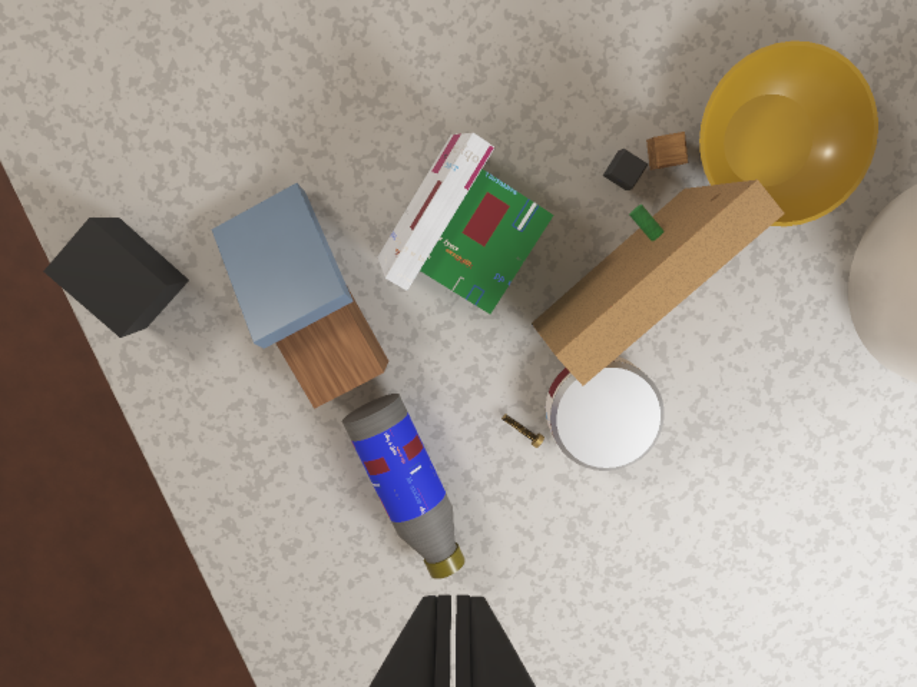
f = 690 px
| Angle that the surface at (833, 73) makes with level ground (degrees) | 59 |
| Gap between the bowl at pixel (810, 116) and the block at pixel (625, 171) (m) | 0.035 |
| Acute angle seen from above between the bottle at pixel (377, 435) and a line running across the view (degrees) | 66 |
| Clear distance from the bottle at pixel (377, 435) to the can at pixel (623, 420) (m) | 0.093 |
